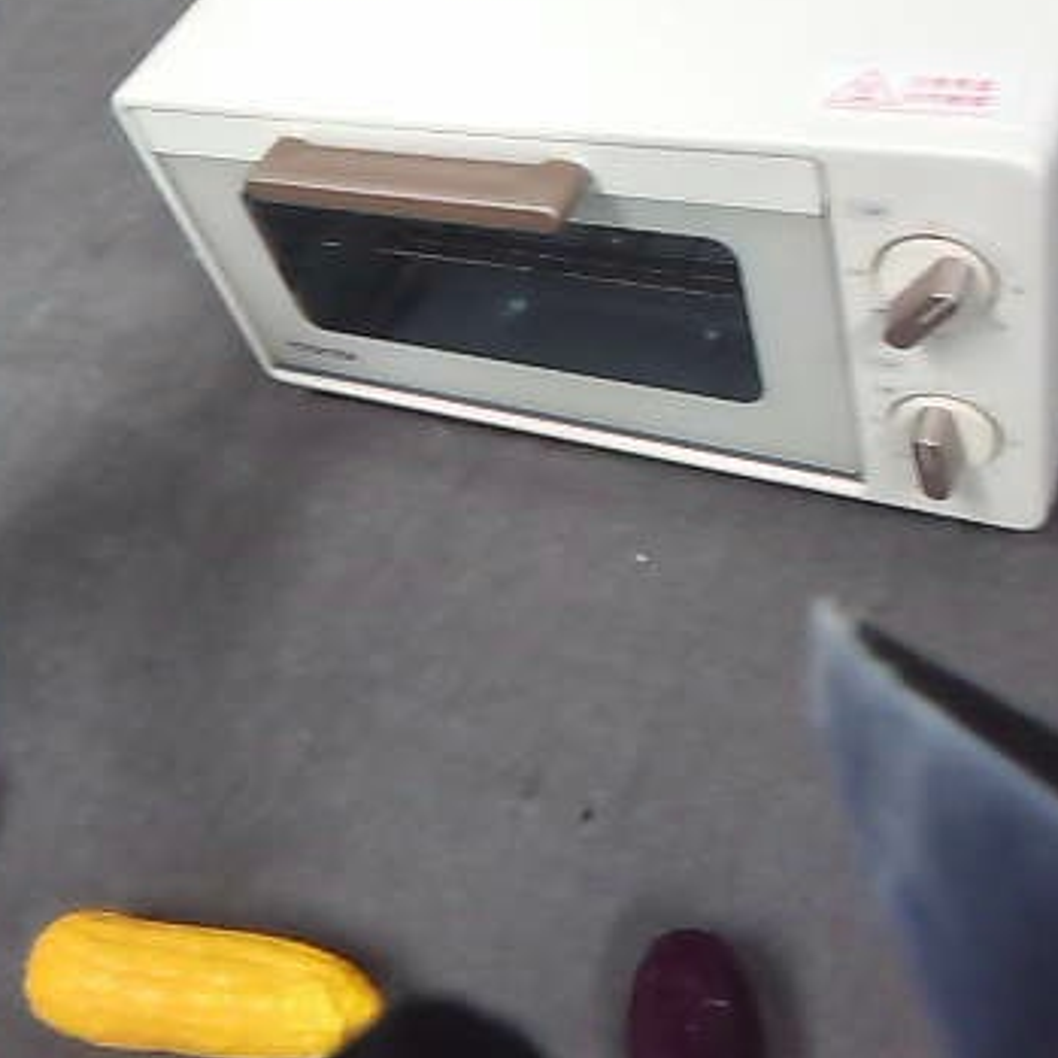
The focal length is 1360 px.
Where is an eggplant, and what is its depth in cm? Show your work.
Pixel: (698, 1026)
Edge pixels: (626, 1021), (762, 1021)
Apparent size = 762 - 626 = 136 px
Physical size: about 4.2 cm
Distance = focal length * physical size / apparent size = 1360 * 4.2 / 136 = 42.0 cm
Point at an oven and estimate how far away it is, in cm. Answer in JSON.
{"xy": [668, 147], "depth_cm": 44.2}
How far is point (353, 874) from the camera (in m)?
0.521
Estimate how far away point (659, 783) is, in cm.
51.0
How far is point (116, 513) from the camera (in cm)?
68.9
